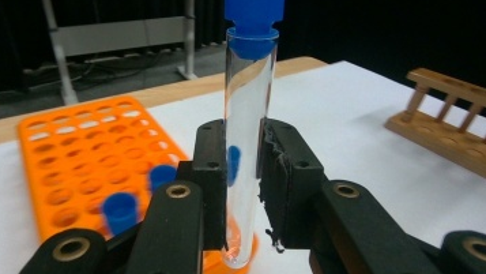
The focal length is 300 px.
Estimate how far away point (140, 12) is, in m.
1.939
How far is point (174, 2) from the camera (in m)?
2.057
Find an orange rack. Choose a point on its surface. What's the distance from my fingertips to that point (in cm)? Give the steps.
Where the fingertips would meet: at (241, 155), depth ≈ 11.4 cm
Orange rack: at (74, 146), depth ≈ 27.0 cm
Ahead = object depth - fingertip depth = 27.0 - 11.4 = 15.6 cm
Right of the fingertips ≈ -14.0 cm
Down from the fingertips ≈ 0.3 cm
Total distance = √(ahead² + right² + down²) = √(15.6² + (-14.0)² + 0.3²) = 21.0 cm
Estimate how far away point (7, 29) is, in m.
1.277
